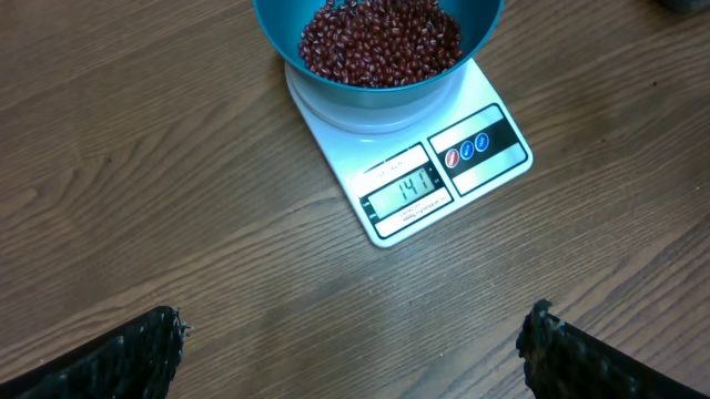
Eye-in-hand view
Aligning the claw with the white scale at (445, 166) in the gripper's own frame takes 0.073 metres to the right and 0.033 metres down.
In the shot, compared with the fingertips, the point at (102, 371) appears lower.
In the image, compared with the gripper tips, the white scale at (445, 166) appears higher.
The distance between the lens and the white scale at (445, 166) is 0.294 metres.
